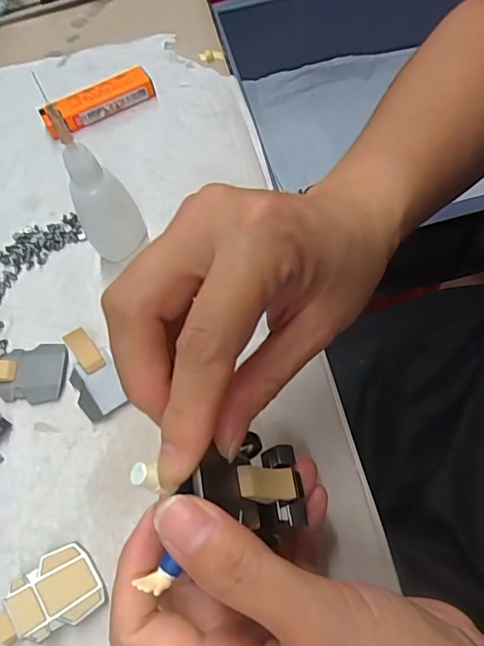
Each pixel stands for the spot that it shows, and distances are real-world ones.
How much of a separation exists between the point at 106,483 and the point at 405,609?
16.4 centimetres

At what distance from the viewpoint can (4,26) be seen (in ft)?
1.476

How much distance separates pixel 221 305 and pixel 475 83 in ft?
0.681

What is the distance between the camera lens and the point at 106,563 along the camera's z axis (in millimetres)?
214

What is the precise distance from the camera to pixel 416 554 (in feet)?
0.920

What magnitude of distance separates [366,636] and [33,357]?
0.754ft

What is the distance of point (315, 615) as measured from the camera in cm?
11.0

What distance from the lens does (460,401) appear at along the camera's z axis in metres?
0.321

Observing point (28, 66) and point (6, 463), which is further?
point (28, 66)

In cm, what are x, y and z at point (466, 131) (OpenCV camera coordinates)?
(11.2, -9.2, 24.4)

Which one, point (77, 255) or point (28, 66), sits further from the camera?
point (28, 66)

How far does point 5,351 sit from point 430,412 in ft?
0.898

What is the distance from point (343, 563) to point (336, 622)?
9.5 cm

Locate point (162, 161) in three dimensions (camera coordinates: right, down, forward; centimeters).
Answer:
(-4.9, -10.2, 34.8)

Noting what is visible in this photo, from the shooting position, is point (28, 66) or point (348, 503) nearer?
point (348, 503)

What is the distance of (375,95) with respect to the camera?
0.763m

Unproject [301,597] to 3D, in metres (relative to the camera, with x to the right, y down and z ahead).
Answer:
(0.015, 0.071, 0.113)

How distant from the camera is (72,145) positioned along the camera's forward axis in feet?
0.852

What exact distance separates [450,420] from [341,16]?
0.586 m

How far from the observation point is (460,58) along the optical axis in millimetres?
266

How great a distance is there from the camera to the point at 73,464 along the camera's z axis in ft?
0.803

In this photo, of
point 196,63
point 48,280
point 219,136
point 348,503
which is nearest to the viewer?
point 348,503

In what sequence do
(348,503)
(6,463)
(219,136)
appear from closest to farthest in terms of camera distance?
(348,503)
(6,463)
(219,136)
